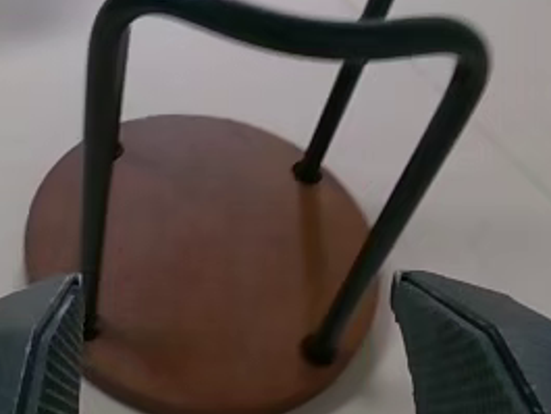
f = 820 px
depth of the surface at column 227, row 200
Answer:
10.5 inches
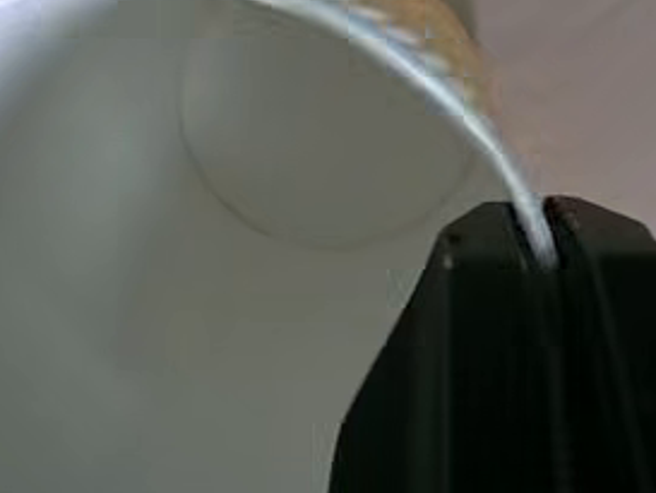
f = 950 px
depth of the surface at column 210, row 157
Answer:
6.7 inches
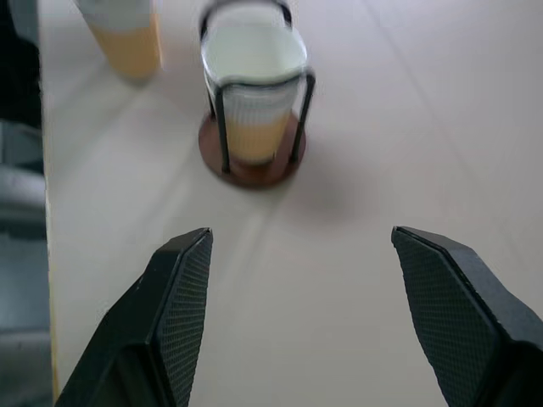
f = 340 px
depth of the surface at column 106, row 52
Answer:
13.4 inches
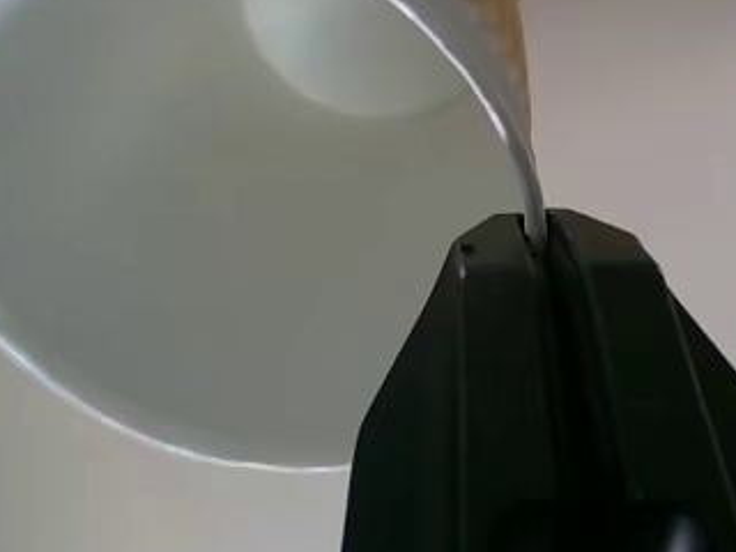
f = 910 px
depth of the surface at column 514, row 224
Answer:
3.6 inches
